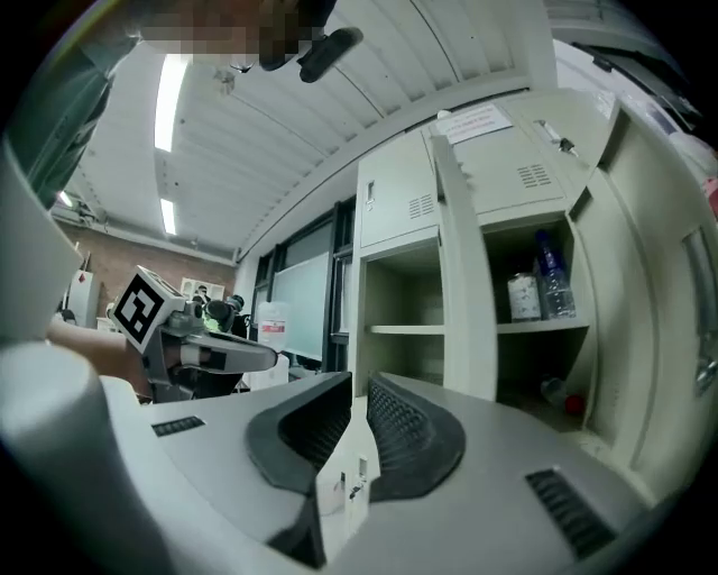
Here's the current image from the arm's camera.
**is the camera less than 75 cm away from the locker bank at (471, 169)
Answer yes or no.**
Yes.

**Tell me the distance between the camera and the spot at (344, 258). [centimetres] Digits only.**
167.6

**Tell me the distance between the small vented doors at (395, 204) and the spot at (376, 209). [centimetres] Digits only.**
7.1

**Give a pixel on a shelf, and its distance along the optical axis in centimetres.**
(398, 329), 44.6 cm

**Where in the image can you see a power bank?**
Can't see any power bank.

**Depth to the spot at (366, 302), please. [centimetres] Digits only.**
52.0

